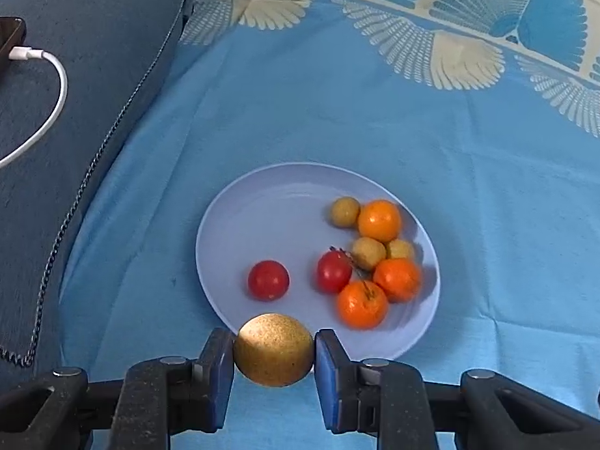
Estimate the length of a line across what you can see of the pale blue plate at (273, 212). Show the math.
Real size: about 19.9 cm
Edge pixels: (198, 229), (440, 284)
Size in pixels = sqrt((440 - 198)^2 + (284 - 229)^2) = 248 px
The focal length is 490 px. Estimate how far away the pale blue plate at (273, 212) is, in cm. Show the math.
Distance = focal length * real size / size in pixels = 490 * 19.9 / 248 = 39.3 cm
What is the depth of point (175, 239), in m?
0.393
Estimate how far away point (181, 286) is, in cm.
36.7
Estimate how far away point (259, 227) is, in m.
0.401
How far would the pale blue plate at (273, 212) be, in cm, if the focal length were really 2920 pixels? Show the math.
Distance = focal length * real size / size in pixels = 2920 * 19.9 / 248 = 234.3 cm
